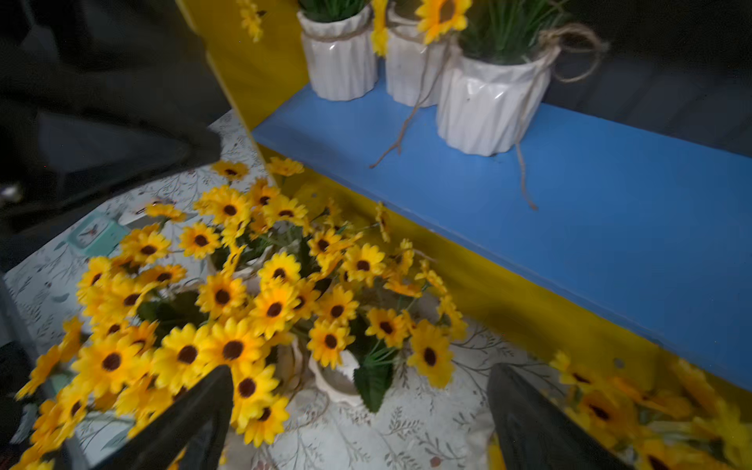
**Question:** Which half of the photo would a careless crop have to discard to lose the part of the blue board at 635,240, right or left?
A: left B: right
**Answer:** B

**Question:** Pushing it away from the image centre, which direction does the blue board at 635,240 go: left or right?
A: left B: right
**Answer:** B

